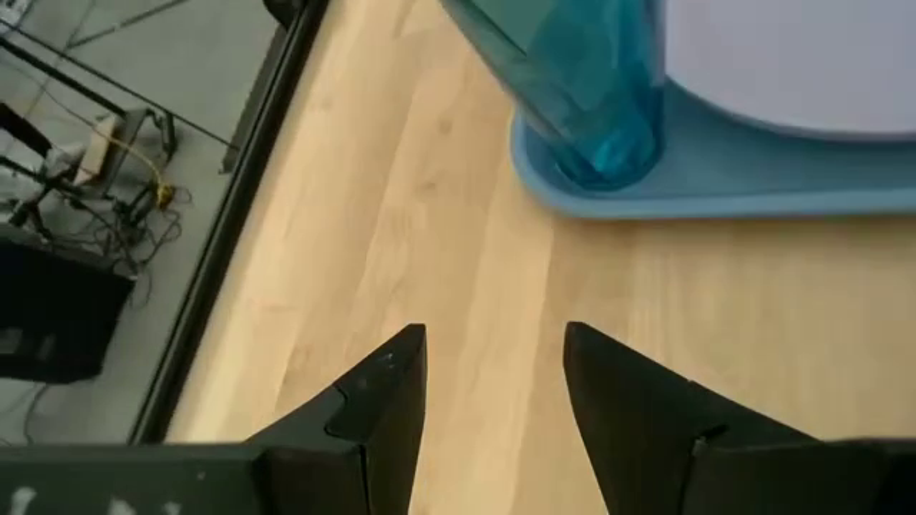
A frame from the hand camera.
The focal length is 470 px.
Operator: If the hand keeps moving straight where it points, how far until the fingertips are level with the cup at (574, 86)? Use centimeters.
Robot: 10.4 cm
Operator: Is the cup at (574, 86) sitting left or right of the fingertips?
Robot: Right
